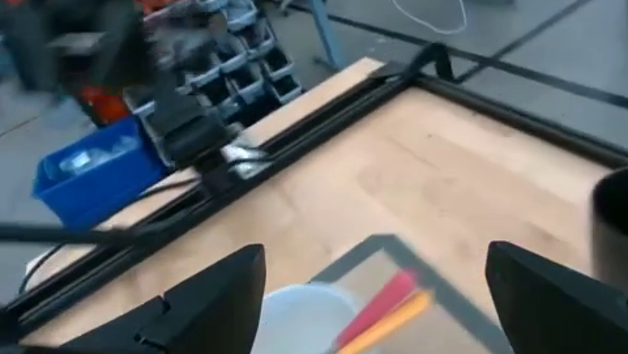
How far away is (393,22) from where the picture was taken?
3.086 metres

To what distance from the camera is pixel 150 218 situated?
2.212 feet

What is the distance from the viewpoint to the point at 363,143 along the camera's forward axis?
66.0 centimetres

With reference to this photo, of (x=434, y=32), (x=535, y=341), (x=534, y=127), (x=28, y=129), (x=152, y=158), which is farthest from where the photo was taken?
(x=28, y=129)

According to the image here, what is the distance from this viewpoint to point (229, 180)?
26.15 inches

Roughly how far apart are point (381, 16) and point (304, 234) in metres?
3.057

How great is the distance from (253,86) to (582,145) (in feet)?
6.557

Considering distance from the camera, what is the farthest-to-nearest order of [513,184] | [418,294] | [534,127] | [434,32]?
[434,32]
[534,127]
[513,184]
[418,294]

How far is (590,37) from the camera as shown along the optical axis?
212.3 centimetres

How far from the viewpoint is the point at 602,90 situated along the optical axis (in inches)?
70.72

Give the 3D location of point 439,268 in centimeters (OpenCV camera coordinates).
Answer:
(13.4, 9.8, 44.5)

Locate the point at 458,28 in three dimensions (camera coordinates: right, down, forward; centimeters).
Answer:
(93.1, -95.3, 268.7)

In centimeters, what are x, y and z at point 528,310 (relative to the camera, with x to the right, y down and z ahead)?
(4.4, 2.7, 8.4)

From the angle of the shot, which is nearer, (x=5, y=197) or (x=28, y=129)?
(x=5, y=197)

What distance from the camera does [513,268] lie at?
0.089m

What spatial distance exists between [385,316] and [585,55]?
224.4cm

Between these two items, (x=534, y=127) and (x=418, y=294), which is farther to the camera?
(x=534, y=127)

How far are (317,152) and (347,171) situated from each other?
85 mm

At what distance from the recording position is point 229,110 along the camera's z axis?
231.1cm

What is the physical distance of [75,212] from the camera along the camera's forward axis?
2113 mm

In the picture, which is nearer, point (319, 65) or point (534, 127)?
point (534, 127)

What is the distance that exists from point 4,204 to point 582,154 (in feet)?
11.037

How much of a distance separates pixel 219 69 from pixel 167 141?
170.5cm
